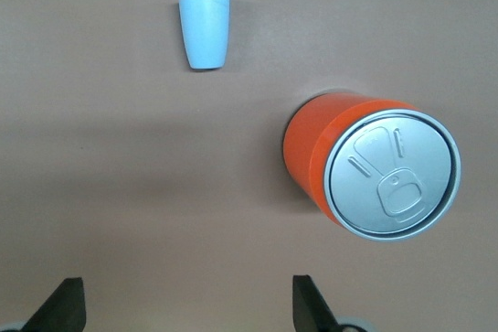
What's the depth to the can @ 373,160?
Answer: 41.6cm
What's the depth to the small light-blue tapered plastic cup @ 205,11?
Answer: 50.6cm
For my lab report, what is the width of the can @ 373,160?
Answer: 16.4cm
Report the longest visible dimension of the can @ 373,160.
Answer: 25.1cm
Distance between the small light-blue tapered plastic cup @ 205,11 and the can @ 373,160 please
Answer: 30.5cm
